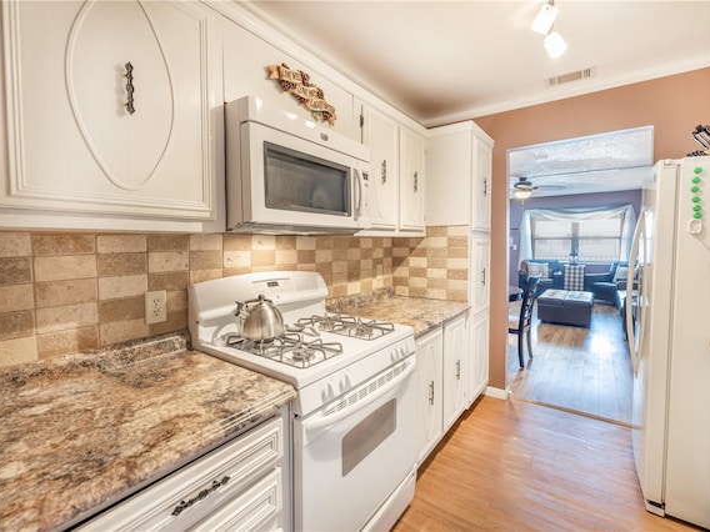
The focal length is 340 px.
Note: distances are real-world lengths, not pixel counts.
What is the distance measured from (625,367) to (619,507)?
233cm

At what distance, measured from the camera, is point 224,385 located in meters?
1.03

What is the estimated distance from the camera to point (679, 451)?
1599 mm

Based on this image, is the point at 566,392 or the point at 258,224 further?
the point at 566,392

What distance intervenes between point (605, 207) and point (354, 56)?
729 centimetres

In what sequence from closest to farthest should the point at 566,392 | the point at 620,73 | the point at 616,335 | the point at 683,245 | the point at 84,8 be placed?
the point at 84,8
the point at 683,245
the point at 620,73
the point at 566,392
the point at 616,335

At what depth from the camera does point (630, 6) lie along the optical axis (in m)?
1.59

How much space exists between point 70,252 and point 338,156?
104cm

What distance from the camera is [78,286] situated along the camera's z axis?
112 centimetres

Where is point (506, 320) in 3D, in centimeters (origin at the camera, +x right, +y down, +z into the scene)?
(125, 45, 282)

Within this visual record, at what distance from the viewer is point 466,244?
8.02 ft

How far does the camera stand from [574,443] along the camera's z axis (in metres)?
2.24

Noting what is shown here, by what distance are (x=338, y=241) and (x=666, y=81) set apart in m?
2.31

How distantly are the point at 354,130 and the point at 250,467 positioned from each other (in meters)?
1.56

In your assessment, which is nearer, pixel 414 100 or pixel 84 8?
pixel 84 8

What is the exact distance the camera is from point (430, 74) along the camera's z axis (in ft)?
7.27

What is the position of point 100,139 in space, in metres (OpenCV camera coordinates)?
(-0.67, -0.34, 0.90)

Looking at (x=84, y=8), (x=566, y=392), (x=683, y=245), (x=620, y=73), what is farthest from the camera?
(x=566, y=392)

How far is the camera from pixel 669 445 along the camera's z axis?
162 cm

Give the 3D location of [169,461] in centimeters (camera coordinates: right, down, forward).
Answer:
(-38, 40, 69)

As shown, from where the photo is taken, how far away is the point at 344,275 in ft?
7.58

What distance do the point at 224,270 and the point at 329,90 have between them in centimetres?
98

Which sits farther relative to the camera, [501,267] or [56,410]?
[501,267]
